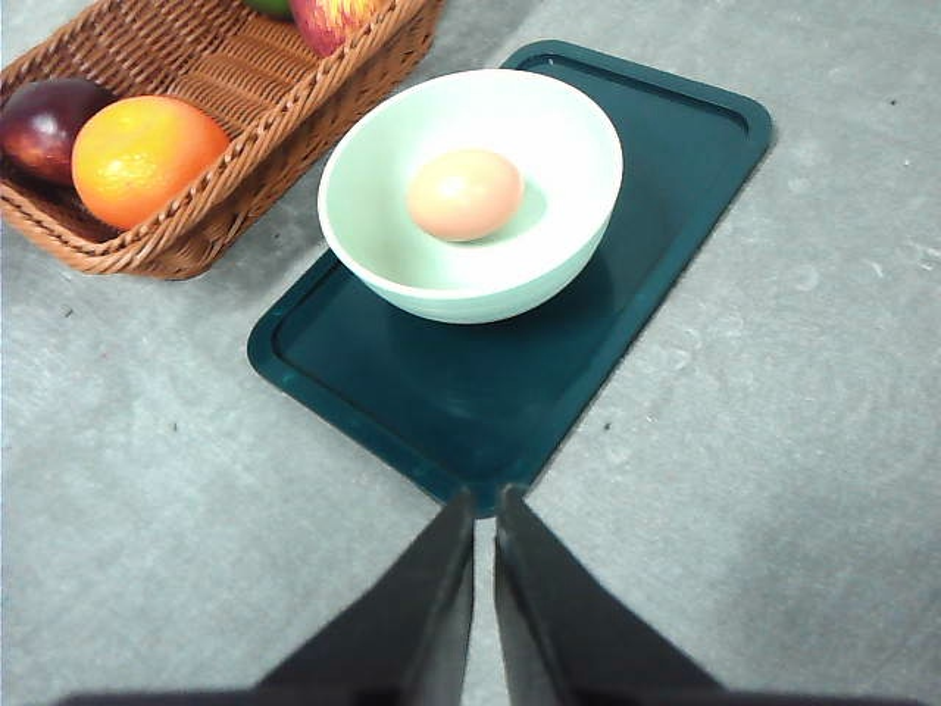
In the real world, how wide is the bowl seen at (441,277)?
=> about 13.3 centimetres
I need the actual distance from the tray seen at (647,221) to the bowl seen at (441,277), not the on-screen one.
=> about 10.8 centimetres
